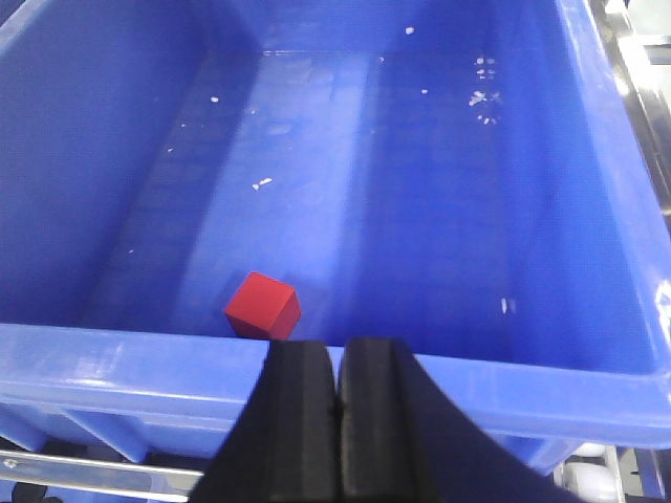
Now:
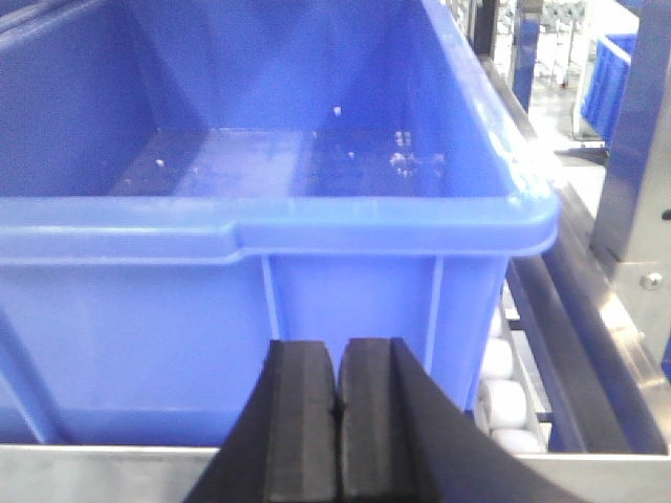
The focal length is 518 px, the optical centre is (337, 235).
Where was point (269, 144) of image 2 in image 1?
[332, 74]
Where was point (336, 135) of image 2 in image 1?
[406, 61]
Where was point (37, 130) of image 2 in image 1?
[88, 103]
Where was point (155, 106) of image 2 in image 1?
[205, 25]
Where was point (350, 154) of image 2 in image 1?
[423, 92]
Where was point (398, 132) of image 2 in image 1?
[480, 59]
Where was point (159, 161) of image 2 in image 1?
[214, 99]
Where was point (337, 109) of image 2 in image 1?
[409, 30]
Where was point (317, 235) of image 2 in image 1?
hidden
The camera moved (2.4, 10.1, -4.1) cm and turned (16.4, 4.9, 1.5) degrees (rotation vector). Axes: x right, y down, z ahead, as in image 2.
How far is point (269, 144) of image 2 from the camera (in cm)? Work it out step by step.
In image 1: (332, 74)
Lens distortion: small
Corrected for the turn = (332, 74) rotated by (-16.4, -4.9, -1.5) degrees = (286, 228)
Shift in y = 228 − 144 = 84 px
Pixels from centre = 228 − 235 = -7 px
Depth = (focal length × move down − pixels from centre × move ahead) / shift = (518 × 10.1 − (-7) × (-4.1)) / 84 = (5231.8 − 28.7) / 84 = 5203.1 / 84 = 61.9 cm
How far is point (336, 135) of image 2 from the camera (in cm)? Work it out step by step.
In image 1: (406, 61)
Lens distortion: small
Corrected for the turn = (406, 61) rotated by (-16.4, -4.9, -1.5) degrees = (356, 215)
Shift in y = 215 − 135 = 80 px
Pixels from centre = 215 − 235 = -20 px
Depth = (focal length × move down − pixels from centre × move ahead) / shift = (518 × 10.1 − (-20) × (-4.1)) / 80 = (5231.8 − 82) / 80 = 5149.8 / 80 = 64.4 cm
